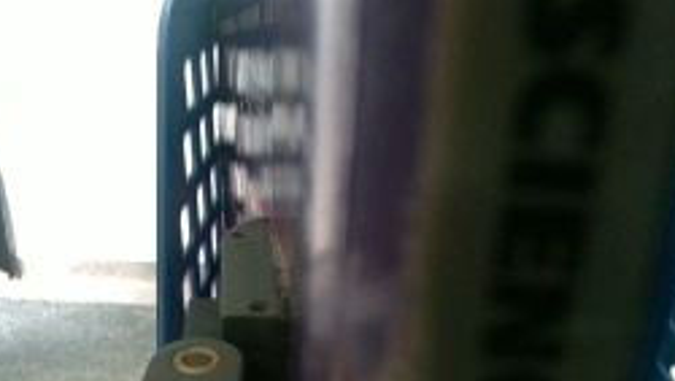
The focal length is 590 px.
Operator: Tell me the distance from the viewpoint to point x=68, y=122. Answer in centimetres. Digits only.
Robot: 154.7
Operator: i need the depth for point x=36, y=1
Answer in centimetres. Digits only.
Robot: 143.7
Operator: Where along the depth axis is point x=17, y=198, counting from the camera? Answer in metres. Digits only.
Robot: 1.609
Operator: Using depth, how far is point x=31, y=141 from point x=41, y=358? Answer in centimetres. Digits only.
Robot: 61.0
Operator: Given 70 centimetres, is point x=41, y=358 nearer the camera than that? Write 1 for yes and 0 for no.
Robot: 0
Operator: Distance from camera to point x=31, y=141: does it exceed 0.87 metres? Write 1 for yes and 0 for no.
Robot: 1
